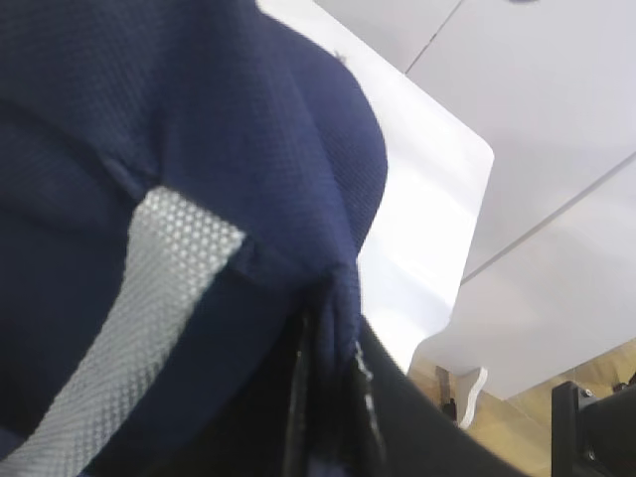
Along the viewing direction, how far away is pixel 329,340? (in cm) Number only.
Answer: 9.6
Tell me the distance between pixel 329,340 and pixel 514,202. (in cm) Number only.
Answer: 102.2
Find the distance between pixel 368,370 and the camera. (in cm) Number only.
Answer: 8.9
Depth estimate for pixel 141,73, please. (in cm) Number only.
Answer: 9.5
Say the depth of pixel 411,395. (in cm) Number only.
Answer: 8.2
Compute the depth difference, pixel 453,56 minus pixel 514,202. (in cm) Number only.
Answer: -14.5
